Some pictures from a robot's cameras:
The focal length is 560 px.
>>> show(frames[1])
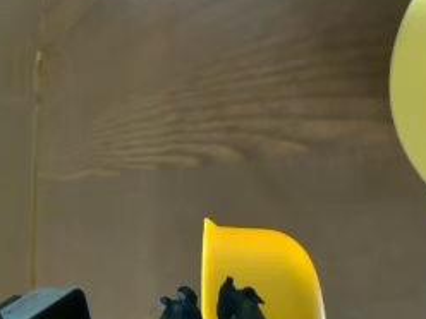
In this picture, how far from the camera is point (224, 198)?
approx. 47.8 centimeters
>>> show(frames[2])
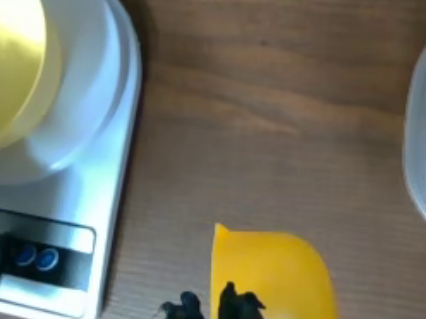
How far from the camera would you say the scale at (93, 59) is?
approx. 32.0 centimeters
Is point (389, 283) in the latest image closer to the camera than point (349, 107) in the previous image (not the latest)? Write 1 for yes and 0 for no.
1
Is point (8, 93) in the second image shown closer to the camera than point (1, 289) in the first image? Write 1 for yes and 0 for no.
1
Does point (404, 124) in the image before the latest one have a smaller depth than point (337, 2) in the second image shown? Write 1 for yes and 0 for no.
1
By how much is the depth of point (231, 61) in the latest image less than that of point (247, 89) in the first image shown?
11.0 centimeters
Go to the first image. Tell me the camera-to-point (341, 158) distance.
approx. 37.5 centimeters
